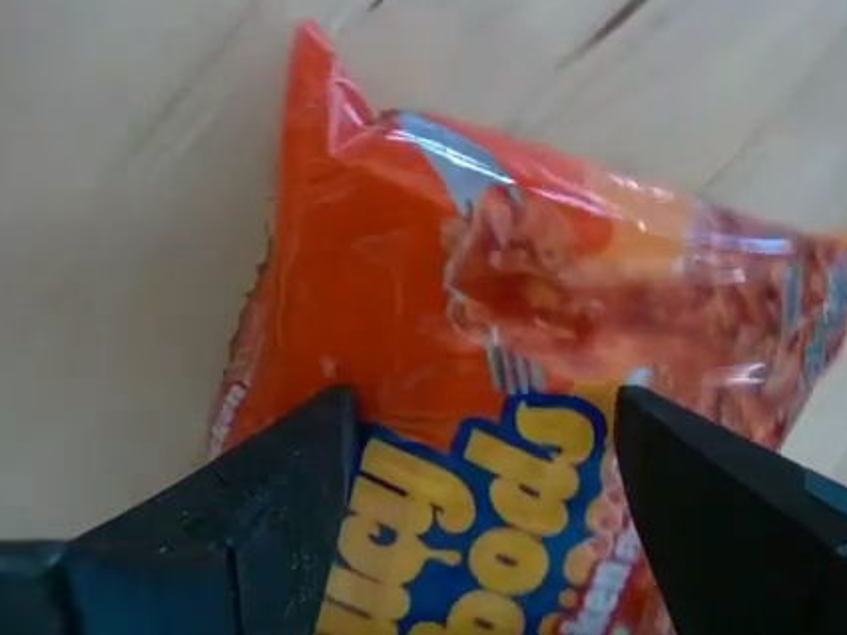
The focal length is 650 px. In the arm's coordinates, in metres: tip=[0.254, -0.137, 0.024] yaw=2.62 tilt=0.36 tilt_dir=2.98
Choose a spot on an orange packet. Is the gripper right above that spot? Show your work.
Orange packet: at (576, 331)
Where the gripper would land: (479, 410)
Offset right in the picture ≈ 0.014 m
Offset up in the picture ≈ 0.014 m
Picture right, in the arm's axes = (cos(yaw), sin(yaw)) = (cos(2.62), sin(2.62)) = (-0.867, 0.498)
Picture up, in the arm's axes = (-sin(yaw), cos(yaw)) = (-0.498, -0.867)
Move = offset right × picture right + offset up × picture up = 0.014 × (-0.867, 0.498) + 0.014 × (-0.498, -0.867) = (-0.019, -0.005) m
Goal = tip + move = (0.254, -0.137) + (-0.019, -0.005) = (0.235, -0.142) m
Length of the move = √((-0.019)² + (-0.005)²) = 0.01965 m
Lined up (within 0.02 m)? 0.01965 < 0.02, so yes
